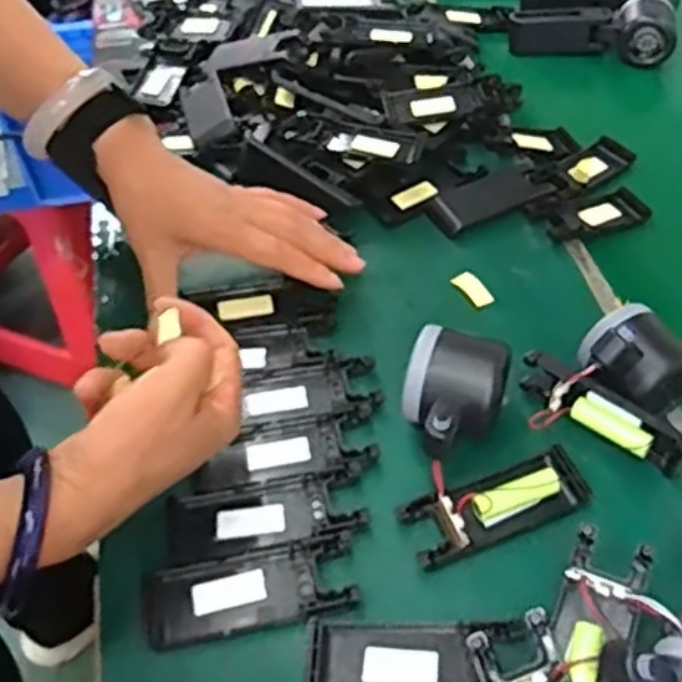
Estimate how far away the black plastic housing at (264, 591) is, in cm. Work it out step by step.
Opposite edges: (144, 634), (358, 589)
True span ≈ 10.9 cm
Apparent span = √((358 - 144)² + (634 - 589)²) = 219 px
Focal length ≈ 840 px
Distance = focal length × true span / apparent span = 840 × 10.9 / 219 = 41.8 cm
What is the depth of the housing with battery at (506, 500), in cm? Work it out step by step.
Opposite edges: (418, 559), (588, 488)
True span ≈ 10.1 cm
Apparent span = √((588 - 418)² + (559 - 488)²) = 184 px
Distance = focal length × true span / apparent span = 840 × 10.1 / 184 = 46.1 cm
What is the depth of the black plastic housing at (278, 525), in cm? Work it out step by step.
Opposite edges: (164, 532), (366, 512)
True span ≈ 10.9 cm
Apparent span = √((366 - 164)² + (532 - 512)²) = 203 px
Distance = focal length × true span / apparent span = 840 × 10.9 / 203 = 45.1 cm
